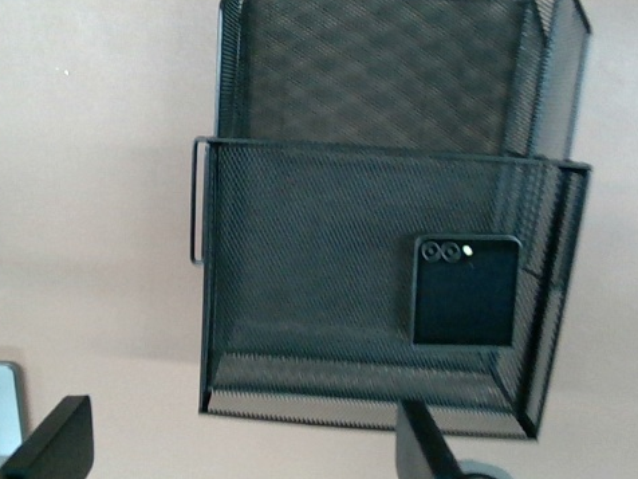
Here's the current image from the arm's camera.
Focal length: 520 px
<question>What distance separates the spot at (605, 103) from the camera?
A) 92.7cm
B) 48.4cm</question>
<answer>B</answer>
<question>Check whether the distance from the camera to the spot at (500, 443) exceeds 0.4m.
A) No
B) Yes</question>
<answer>B</answer>
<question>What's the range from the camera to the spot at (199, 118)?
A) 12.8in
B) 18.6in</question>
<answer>B</answer>
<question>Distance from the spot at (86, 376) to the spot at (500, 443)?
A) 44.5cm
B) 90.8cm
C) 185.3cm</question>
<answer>A</answer>
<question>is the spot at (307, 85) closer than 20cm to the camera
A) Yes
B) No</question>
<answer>B</answer>
